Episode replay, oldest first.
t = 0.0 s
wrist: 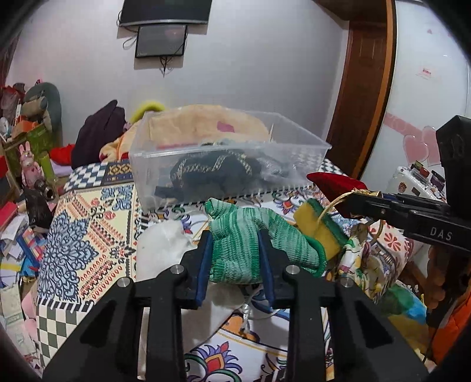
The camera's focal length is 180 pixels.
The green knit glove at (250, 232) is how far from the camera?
~11.9 cm

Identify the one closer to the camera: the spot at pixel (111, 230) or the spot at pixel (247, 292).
the spot at pixel (247, 292)

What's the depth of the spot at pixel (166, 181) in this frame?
~17.6 cm

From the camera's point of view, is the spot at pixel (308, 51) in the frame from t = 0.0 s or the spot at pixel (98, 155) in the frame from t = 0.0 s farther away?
the spot at pixel (308, 51) in the frame from t = 0.0 s

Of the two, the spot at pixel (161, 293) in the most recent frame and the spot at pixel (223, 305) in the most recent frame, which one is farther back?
the spot at pixel (223, 305) in the most recent frame

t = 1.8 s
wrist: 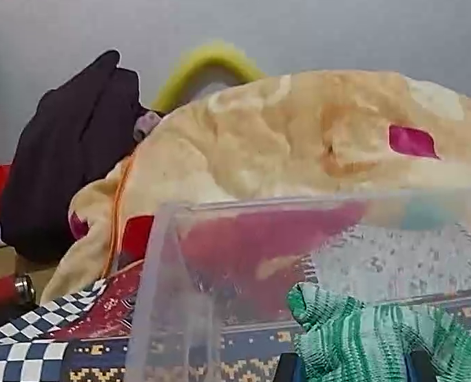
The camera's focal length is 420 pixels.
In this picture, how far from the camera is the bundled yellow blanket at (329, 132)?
~67.6 cm

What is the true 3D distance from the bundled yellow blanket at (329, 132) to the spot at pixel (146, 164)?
~30.0 cm

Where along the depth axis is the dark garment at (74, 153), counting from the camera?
~70.4 cm

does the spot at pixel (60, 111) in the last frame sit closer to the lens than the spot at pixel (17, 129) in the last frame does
yep

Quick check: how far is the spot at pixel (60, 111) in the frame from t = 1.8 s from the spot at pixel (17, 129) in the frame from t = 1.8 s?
~92.4 cm

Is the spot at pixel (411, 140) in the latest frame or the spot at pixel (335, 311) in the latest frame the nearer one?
the spot at pixel (335, 311) in the latest frame

